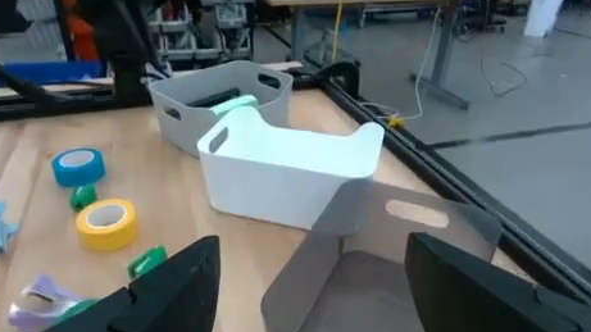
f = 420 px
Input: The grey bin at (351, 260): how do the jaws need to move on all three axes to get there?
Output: I'd say 6.8 centimeters right, 16.7 centimeters down and 26.6 centimeters forward.
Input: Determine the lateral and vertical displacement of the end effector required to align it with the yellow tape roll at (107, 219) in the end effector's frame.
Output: In the tool frame, pointing the fingers straight at the yellow tape roll at (107, 219) calls for a shift of 19.6 centimeters left and 14.8 centimeters down.
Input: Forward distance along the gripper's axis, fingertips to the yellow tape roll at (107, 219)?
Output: 32.0 centimeters or so.
